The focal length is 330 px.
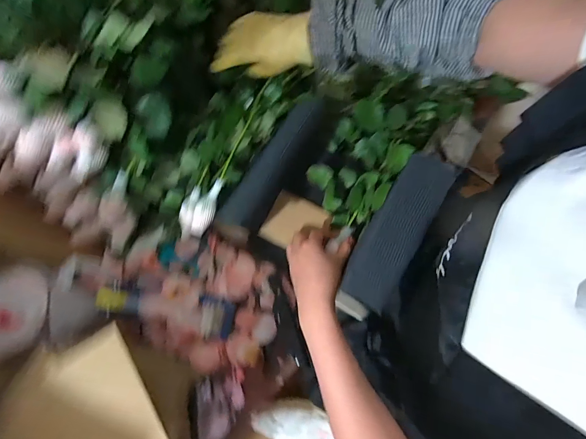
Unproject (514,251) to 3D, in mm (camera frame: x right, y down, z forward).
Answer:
(157, 23, 231)

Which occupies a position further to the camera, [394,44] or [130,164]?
[130,164]

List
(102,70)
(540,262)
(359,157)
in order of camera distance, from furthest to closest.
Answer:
(359,157), (102,70), (540,262)

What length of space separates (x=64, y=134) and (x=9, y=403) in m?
0.32

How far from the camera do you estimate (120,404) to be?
303 mm

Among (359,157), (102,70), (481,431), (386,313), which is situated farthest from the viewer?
(359,157)

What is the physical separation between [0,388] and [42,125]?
31.2cm

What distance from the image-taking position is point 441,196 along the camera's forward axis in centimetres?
42.1

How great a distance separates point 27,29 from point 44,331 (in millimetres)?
430

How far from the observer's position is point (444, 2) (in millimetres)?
379

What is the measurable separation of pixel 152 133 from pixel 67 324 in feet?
0.93

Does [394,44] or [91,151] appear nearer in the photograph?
[394,44]

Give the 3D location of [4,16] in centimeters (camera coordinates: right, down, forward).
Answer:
(-41.3, -29.0, 46.7)

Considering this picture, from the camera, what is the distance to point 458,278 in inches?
10.70

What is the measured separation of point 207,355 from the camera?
0.51 m

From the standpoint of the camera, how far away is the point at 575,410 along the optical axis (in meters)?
0.17

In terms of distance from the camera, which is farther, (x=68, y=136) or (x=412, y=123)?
(x=412, y=123)

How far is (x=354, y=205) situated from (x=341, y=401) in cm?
27.7

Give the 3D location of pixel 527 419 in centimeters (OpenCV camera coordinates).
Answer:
(13.3, 11.3, 18.5)

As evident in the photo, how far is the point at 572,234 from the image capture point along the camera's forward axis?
0.684ft

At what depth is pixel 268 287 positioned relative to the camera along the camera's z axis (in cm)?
54.3

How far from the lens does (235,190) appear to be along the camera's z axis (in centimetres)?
57.0

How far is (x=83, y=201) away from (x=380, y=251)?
451mm
